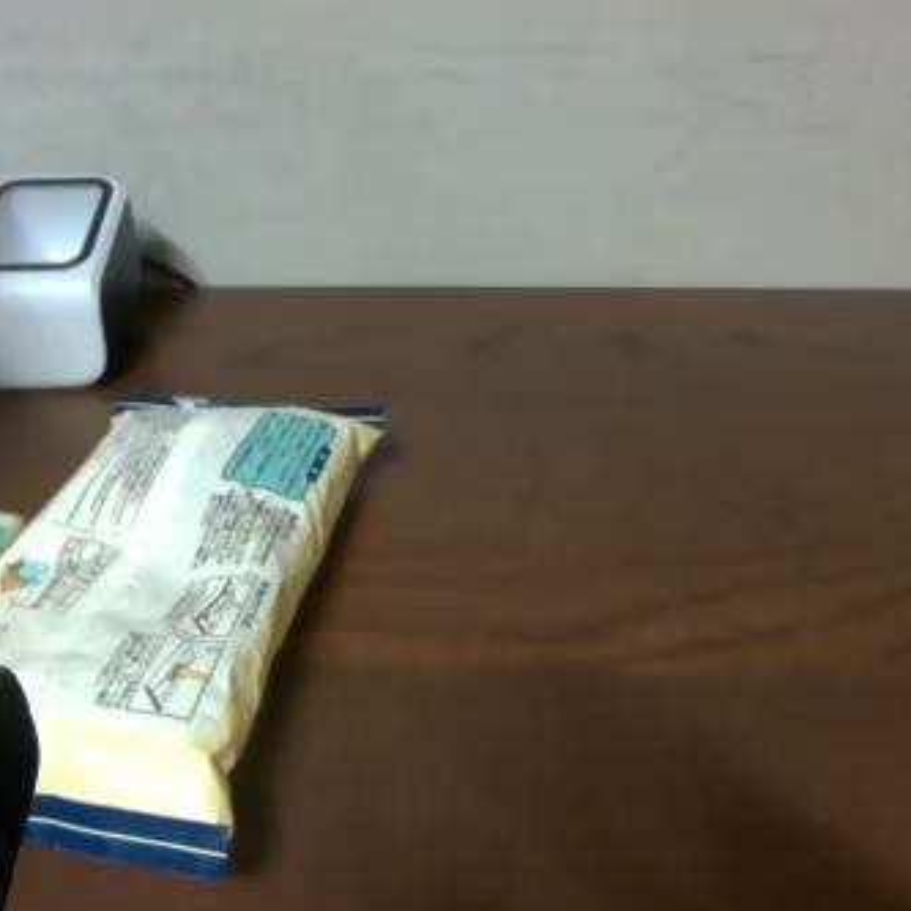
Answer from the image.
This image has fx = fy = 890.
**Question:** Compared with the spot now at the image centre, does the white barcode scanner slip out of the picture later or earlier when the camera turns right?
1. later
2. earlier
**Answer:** 2

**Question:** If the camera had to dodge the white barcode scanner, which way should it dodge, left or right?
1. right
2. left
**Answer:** 1

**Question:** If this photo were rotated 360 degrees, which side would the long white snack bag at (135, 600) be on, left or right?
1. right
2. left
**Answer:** 2

